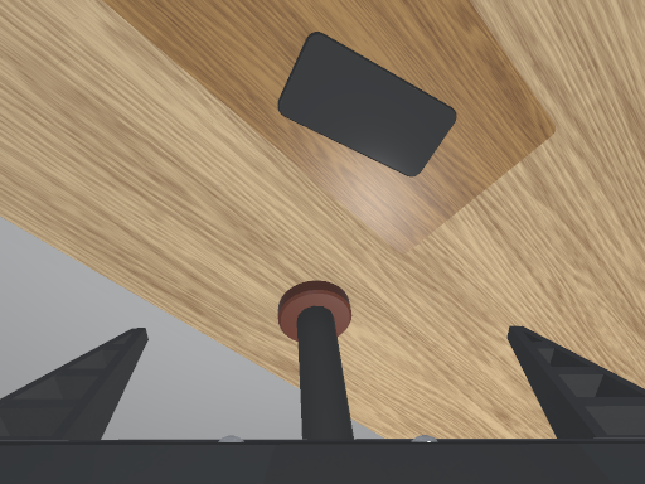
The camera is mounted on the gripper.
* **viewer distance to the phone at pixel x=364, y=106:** 376 mm.
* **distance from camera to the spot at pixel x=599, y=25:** 365 mm.
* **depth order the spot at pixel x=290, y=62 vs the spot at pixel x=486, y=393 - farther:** The spot at pixel x=486, y=393.
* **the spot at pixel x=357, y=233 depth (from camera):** 463 mm.
